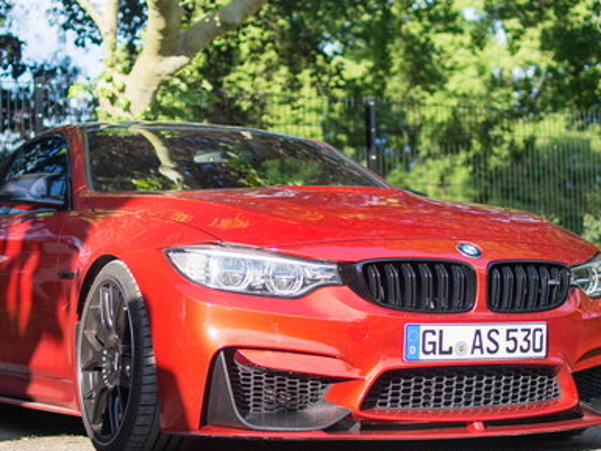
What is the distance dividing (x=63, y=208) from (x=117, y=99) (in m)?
4.77

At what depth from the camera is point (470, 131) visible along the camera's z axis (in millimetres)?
10257

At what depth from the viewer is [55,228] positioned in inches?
193

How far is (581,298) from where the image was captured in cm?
438

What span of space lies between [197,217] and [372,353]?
886 millimetres

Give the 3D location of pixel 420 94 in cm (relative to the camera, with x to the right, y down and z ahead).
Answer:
(320, -350, 2808)

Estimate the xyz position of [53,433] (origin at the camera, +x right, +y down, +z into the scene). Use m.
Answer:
(-1.28, 1.08, 5.43)

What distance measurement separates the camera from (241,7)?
10.7 metres

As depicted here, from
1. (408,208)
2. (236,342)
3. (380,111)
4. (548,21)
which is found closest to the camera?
(236,342)

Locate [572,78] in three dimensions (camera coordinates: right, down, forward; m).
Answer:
(6.51, -3.52, 25.27)

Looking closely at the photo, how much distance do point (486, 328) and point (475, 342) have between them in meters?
0.07

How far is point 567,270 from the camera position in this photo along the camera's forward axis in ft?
14.4

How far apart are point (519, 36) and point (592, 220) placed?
691 inches

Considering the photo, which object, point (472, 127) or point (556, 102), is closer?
point (472, 127)

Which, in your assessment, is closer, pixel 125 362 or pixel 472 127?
pixel 125 362

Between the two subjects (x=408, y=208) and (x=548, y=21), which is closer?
(x=408, y=208)

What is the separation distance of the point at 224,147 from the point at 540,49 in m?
22.9

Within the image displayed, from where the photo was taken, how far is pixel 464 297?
405 cm

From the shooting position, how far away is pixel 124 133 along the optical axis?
5.48 meters

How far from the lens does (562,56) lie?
25.0 meters

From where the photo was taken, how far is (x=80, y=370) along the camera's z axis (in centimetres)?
438

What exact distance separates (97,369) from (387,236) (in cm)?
132

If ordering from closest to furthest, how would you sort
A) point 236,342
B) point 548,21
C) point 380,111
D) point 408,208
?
point 236,342 < point 408,208 < point 380,111 < point 548,21
